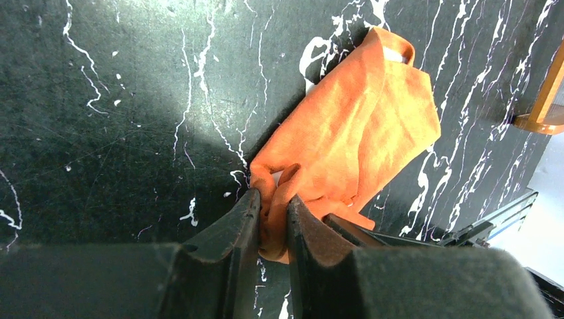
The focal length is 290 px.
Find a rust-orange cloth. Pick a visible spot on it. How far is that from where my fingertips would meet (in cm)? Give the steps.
Where the fingertips would meet: at (272, 196), depth ≈ 14.9 cm
Rust-orange cloth: at (361, 125), depth ≈ 16.2 cm
Forward = object depth - fingertip depth = 16.2 - 14.9 = 1.3 cm
Right of the fingertips ≈ 5.0 cm
Down from the fingertips ≈ -3.8 cm
Distance = sqrt(forward^2 + right^2 + down^2) = sqrt(1.3^2 + 5.0^2 + (-3.8)^2) = 6.4 cm
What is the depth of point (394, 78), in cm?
17.1
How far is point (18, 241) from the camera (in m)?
0.10
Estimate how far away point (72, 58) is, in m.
0.09
